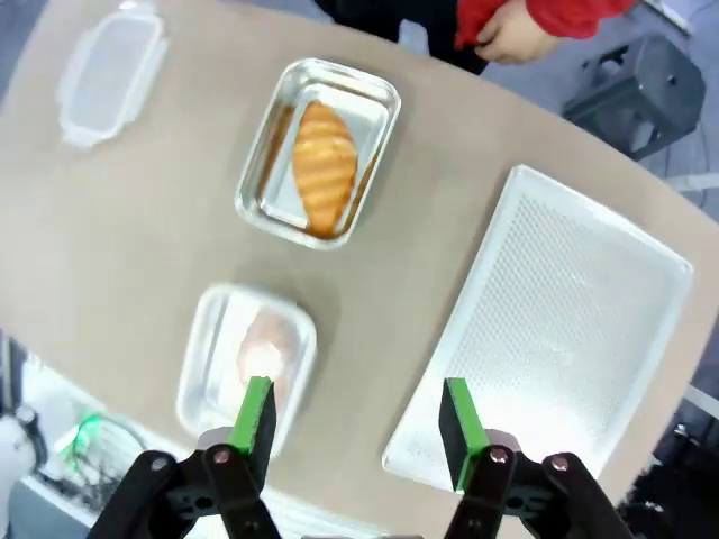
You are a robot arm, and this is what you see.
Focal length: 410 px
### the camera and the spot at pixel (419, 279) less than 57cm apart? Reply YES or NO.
YES

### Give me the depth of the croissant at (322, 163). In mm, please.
398mm

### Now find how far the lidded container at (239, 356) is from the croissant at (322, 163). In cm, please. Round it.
24cm

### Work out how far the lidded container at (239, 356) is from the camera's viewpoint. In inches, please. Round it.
18in

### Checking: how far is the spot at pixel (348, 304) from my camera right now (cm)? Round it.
46cm

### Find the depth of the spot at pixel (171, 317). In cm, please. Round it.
48cm

